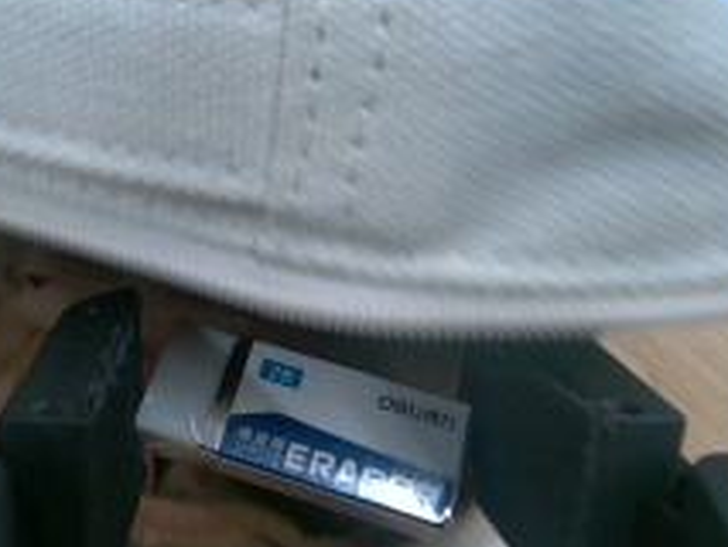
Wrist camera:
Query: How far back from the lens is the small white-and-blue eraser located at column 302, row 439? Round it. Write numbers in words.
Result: nine centimetres
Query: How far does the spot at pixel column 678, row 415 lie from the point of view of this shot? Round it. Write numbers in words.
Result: seven centimetres
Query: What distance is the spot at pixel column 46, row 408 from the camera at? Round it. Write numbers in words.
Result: seven centimetres
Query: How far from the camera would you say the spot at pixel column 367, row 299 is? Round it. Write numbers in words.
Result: seven centimetres
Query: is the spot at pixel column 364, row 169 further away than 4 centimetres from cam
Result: yes
